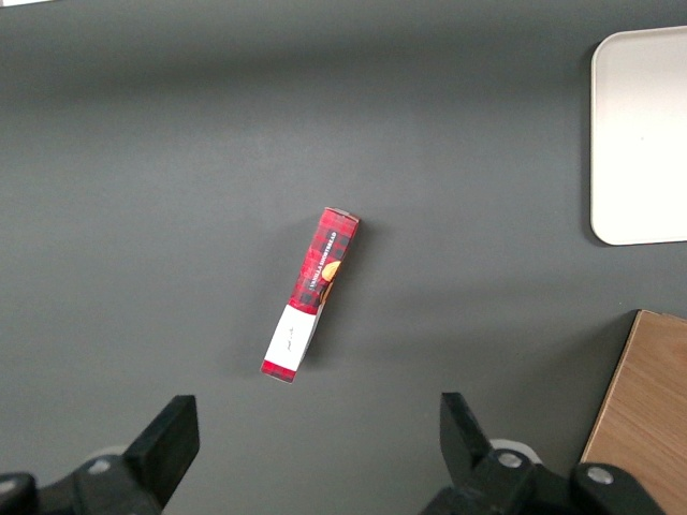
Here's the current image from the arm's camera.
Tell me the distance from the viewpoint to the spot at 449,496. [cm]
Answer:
8.4 cm.
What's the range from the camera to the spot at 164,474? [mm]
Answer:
117 mm.
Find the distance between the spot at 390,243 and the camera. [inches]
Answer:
21.8 in.
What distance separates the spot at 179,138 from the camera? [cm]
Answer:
54.5 cm.
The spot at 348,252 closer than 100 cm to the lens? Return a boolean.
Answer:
True
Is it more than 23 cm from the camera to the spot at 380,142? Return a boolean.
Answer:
True
